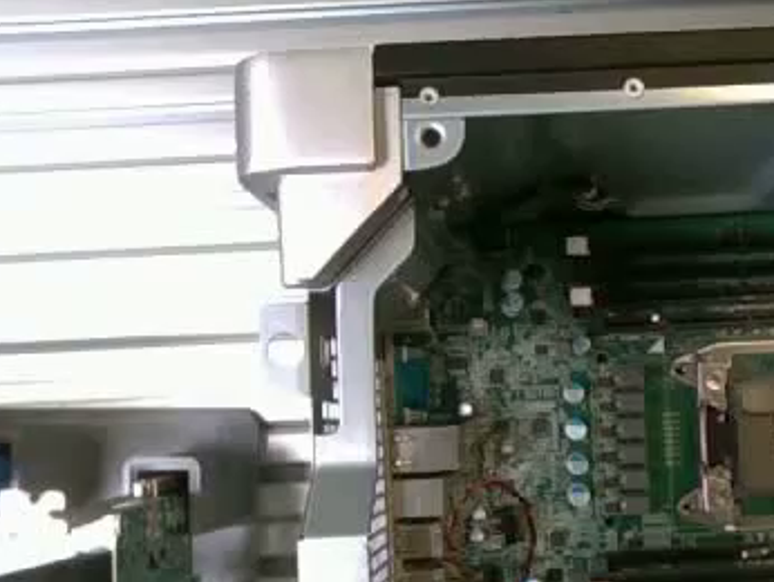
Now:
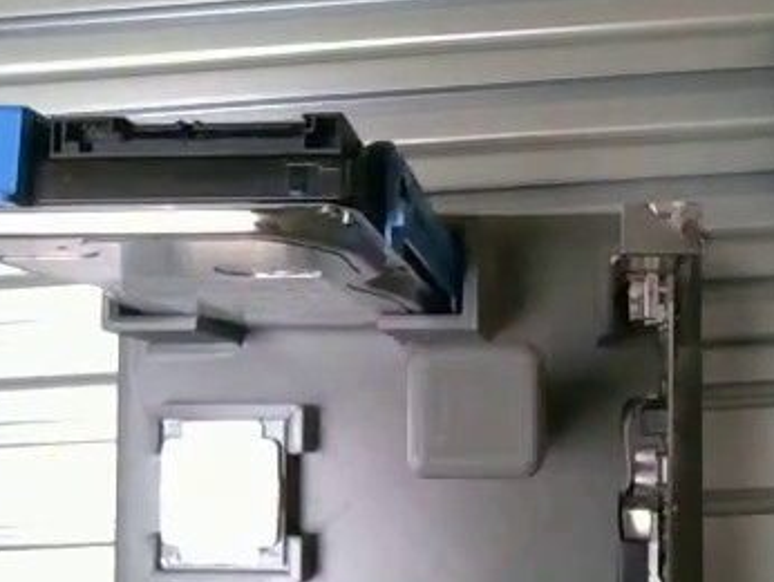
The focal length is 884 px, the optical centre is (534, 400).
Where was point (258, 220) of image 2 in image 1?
out of view
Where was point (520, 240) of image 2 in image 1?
[100, 434]
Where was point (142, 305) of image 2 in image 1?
out of view
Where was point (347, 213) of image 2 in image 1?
out of view
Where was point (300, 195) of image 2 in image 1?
out of view
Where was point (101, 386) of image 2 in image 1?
out of view
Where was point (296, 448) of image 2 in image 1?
out of view
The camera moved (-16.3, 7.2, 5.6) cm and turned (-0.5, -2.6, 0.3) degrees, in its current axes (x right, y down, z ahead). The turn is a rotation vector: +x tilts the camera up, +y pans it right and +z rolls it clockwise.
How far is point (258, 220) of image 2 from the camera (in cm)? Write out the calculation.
Match in image 1: out of view, so can't triangulate
Depth ~ 18.3 cm
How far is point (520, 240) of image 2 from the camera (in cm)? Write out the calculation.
Match in image 1: (100, 434)
Lens distortion: small
Without the rotation = (100, 434) rotated by (0.5, 2.6, -0.3) degrees = (149, 428)
Disparity in x = 149 - 520 = -371 px
Pixels from centre = 149 - 534 = -385 px
Depth = (focal length * move right - pixels from centre * move ahead) / disparity = (884 * (-16.3) - (-385) * 5.6) / (-371) = (-14409.2 - (-2156)) / (-371) = -12253.2 / (-371) = 33.0 cm
